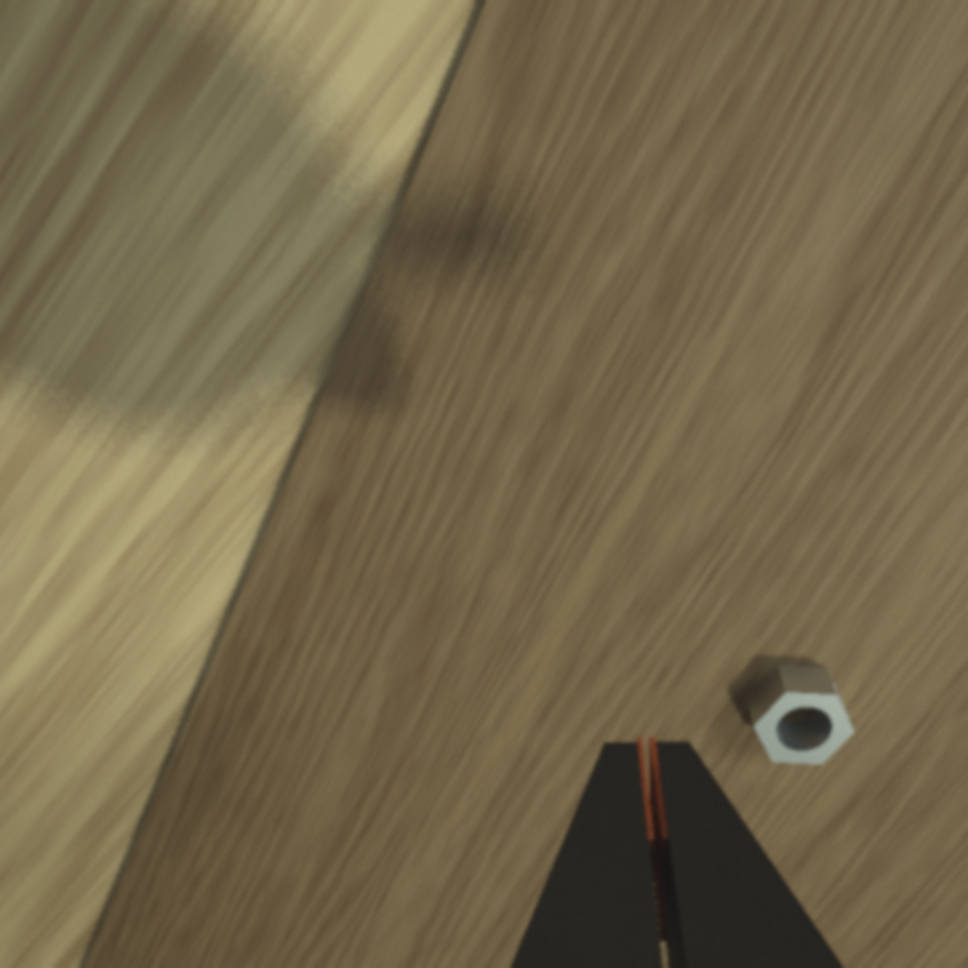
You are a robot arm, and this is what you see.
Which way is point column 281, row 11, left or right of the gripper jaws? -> For point column 281, row 11, it's left.
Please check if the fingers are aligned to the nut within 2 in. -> no
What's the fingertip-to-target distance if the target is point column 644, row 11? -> 5.0 in from the fingertips.
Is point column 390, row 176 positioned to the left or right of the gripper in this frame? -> Going by the photo, left.
